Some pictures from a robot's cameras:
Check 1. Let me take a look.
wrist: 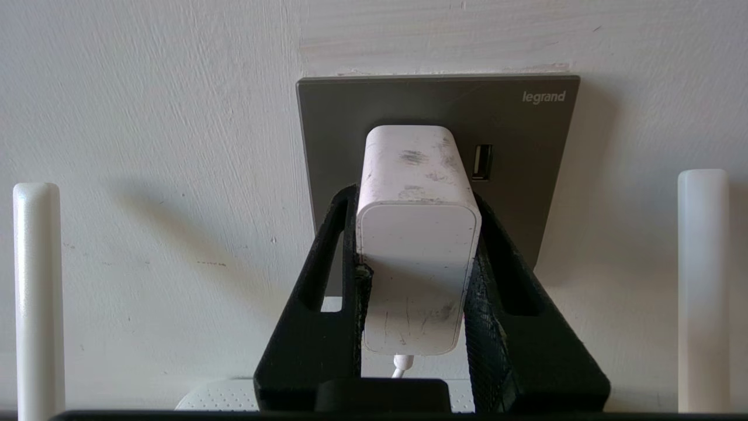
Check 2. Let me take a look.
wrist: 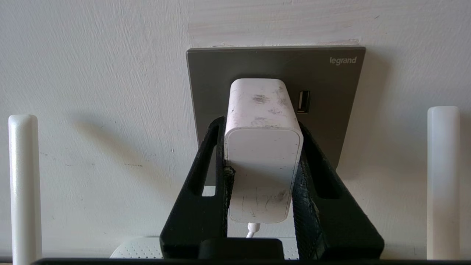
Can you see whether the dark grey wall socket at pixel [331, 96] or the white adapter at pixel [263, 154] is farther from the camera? The dark grey wall socket.
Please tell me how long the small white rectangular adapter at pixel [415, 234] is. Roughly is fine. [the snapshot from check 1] Approx. 7 centimetres.
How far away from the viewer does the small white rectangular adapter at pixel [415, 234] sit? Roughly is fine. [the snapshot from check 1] Approx. 8 centimetres.
